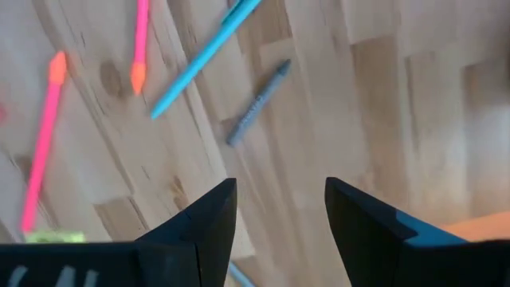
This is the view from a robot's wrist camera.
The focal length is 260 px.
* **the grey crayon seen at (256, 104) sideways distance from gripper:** Left by 1.3 centimetres.
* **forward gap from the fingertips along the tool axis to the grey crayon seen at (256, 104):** 12.6 centimetres.
